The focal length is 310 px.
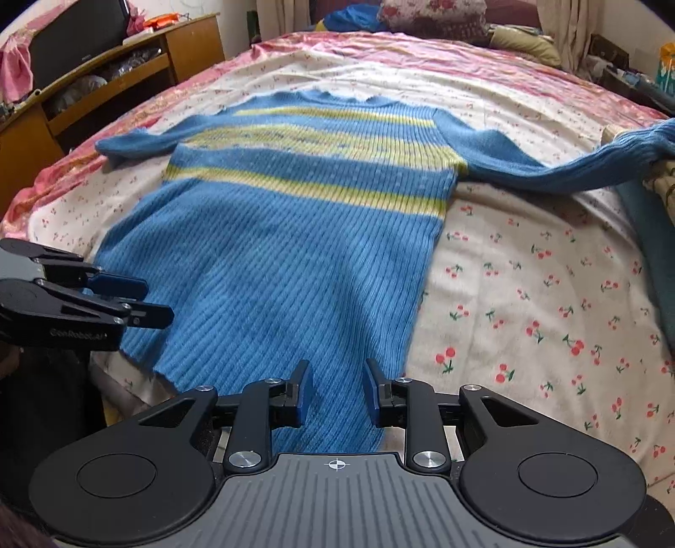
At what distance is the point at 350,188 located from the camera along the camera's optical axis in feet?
0.951

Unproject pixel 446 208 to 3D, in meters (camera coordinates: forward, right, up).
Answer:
(0.275, 0.101, 0.077)

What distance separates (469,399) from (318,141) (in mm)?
336

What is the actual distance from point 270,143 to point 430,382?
31.3 centimetres

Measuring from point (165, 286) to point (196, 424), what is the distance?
0.215m

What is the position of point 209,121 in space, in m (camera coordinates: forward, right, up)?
(0.417, -0.204, 0.268)

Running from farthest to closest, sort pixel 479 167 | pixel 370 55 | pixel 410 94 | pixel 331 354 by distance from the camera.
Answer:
1. pixel 370 55
2. pixel 410 94
3. pixel 479 167
4. pixel 331 354

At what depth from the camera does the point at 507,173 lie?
0.262 metres

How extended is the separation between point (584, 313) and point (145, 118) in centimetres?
87.1

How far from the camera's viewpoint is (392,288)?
0.215 metres

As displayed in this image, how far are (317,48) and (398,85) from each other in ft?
1.713

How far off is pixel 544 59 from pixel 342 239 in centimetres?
178.3

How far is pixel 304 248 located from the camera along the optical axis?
0.822 feet

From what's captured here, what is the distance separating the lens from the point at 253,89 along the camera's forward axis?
51.0cm

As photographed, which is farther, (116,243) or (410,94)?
(410,94)

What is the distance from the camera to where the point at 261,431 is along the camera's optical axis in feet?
0.221

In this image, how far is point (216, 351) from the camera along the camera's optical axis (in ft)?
0.651

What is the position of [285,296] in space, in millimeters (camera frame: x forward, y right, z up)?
(223, -37, -5)

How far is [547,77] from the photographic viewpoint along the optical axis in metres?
0.632

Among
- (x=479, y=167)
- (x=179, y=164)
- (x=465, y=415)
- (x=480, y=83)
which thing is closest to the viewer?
(x=465, y=415)

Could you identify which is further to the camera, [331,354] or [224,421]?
[331,354]

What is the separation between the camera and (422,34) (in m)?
1.270

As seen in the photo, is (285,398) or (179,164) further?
(179,164)
